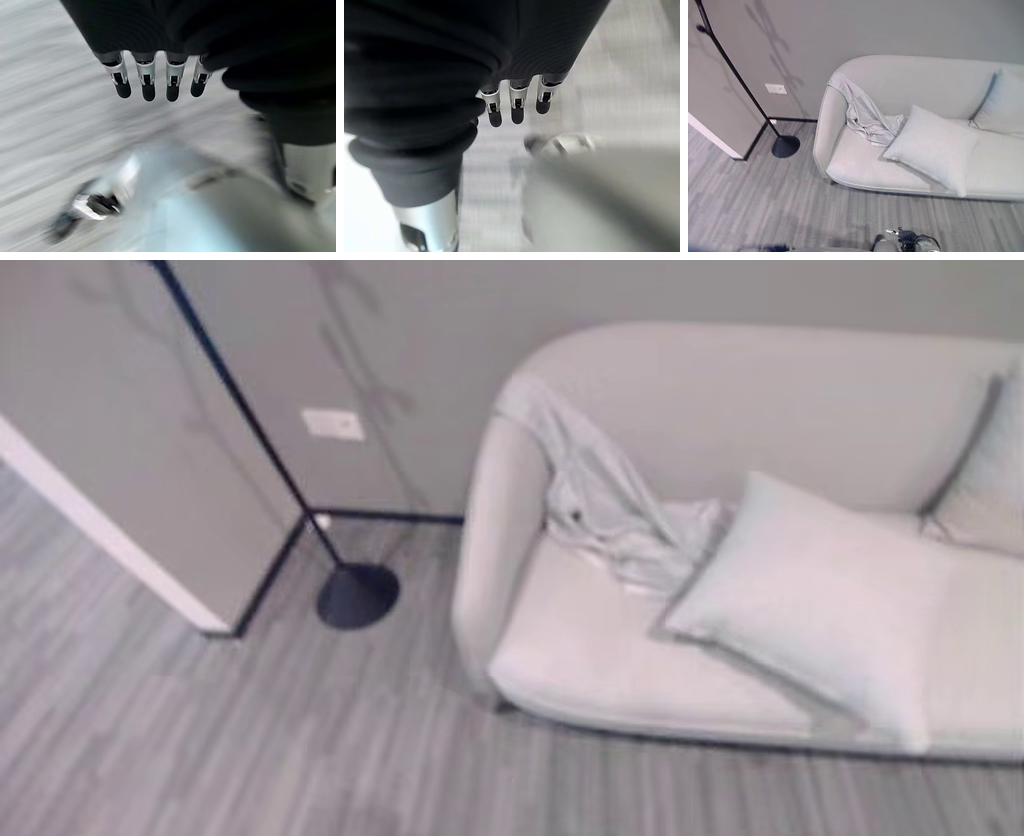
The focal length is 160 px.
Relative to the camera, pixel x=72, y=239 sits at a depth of 53.8 cm.
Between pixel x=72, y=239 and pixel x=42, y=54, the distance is 67.5 cm.
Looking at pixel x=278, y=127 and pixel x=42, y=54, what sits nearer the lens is pixel x=278, y=127.
